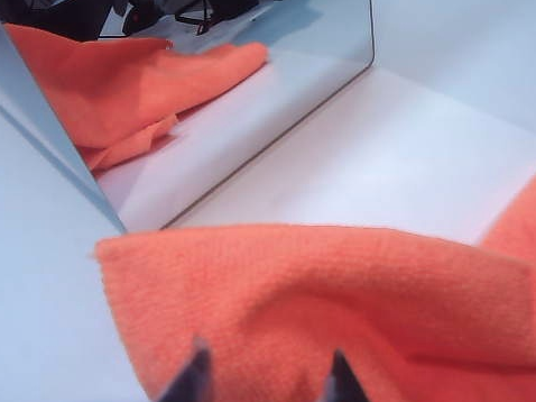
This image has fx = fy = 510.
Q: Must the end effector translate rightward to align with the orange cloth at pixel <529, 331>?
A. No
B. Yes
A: B
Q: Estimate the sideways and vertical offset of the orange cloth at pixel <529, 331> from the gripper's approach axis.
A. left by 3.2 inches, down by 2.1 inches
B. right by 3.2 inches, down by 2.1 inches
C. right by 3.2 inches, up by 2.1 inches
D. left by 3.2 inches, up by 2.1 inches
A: B
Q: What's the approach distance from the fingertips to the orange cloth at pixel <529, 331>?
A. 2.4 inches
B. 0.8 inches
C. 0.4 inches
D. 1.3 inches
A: A
